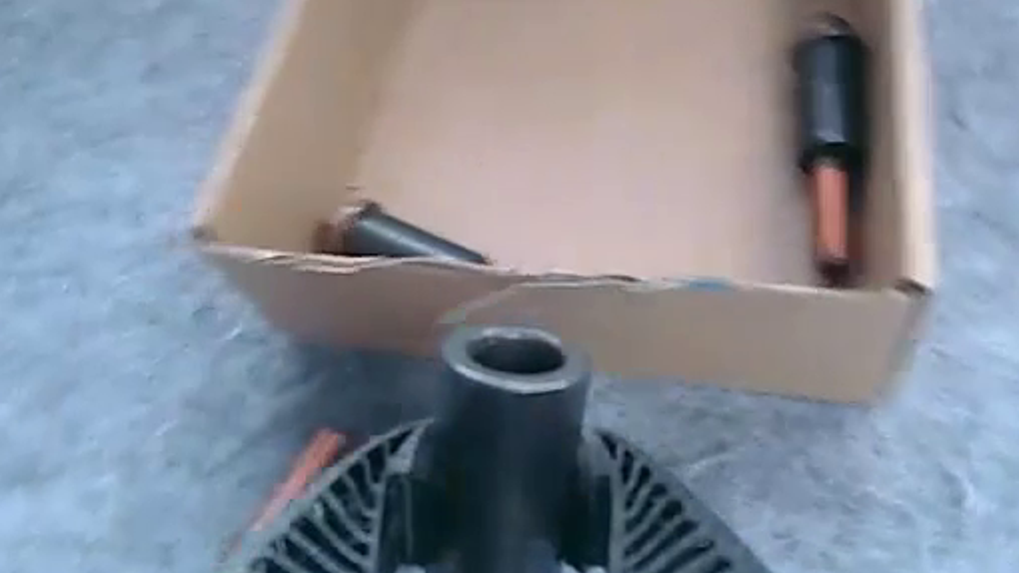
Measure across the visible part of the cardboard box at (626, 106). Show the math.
Real size ~ 15.2 cm
Endpoints: (240, 106), (926, 106)
Size in the image = 926 - 240 = 686 px
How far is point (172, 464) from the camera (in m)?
0.224
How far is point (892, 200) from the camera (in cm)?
18.9
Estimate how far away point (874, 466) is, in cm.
19.9
